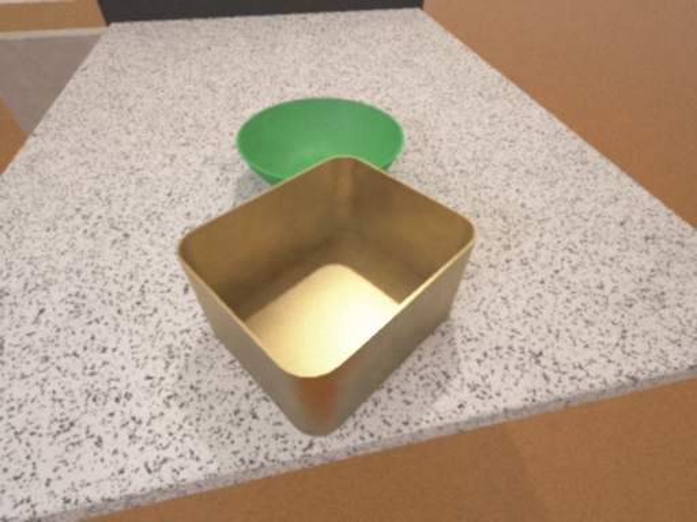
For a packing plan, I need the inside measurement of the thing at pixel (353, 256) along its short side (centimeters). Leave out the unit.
14.0

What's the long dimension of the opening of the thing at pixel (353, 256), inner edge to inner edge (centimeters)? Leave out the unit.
16.3

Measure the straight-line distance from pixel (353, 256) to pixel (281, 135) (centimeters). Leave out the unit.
20.7

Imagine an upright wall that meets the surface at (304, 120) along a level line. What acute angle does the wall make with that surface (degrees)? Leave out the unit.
33

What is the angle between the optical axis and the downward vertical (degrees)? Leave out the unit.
43

